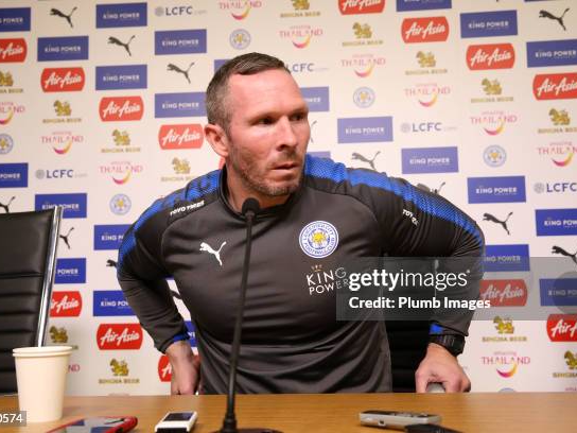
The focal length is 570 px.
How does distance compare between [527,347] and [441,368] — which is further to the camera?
[527,347]

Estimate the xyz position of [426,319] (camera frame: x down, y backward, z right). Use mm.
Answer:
(271, -1502, 362)

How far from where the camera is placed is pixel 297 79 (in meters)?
3.15

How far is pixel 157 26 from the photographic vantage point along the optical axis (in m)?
3.24

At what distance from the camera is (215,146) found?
1637mm

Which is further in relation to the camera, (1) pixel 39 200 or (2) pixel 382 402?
(1) pixel 39 200

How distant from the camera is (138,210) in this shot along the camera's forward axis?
3.15 meters

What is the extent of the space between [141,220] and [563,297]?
236cm

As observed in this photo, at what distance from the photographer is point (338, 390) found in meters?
1.44

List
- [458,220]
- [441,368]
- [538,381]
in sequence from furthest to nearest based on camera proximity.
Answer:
1. [538,381]
2. [458,220]
3. [441,368]

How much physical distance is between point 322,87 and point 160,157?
3.22 feet

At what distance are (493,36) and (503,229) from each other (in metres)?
1.05

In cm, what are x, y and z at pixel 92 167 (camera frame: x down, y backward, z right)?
(-28, -320, -110)

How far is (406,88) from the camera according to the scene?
3132 mm

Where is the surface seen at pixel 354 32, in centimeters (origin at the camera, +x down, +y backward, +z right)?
(-102, -317, 37)

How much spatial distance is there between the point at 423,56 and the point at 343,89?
47 cm

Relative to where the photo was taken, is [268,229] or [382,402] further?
[268,229]

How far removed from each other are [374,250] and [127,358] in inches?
80.7

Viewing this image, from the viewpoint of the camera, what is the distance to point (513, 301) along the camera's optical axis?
308 cm

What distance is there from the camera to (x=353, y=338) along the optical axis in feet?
4.84

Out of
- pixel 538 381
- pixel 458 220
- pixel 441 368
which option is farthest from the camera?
pixel 538 381

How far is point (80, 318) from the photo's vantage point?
3.13 meters

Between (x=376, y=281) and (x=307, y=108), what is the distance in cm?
50
